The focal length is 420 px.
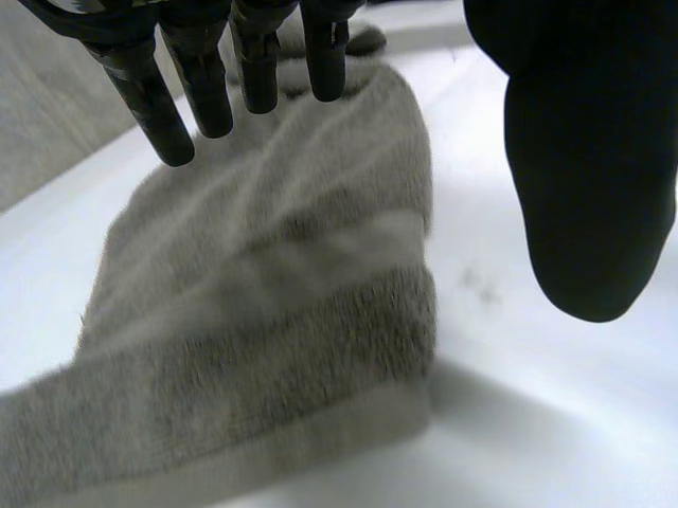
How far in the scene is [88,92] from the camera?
2.060 ft

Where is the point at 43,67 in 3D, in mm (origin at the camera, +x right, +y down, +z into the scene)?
(-416, -268, 579)

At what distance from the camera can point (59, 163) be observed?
1.992ft

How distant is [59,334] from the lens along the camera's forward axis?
0.31 metres

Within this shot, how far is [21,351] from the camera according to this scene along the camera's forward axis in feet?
1.00

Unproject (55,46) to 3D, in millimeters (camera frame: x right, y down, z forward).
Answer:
(-403, -300, 584)

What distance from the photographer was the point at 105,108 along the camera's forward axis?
650mm

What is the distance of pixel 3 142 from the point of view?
567 millimetres

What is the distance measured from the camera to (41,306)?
13.45 inches

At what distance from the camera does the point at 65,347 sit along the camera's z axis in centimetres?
29.6

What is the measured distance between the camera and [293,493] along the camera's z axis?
0.556ft
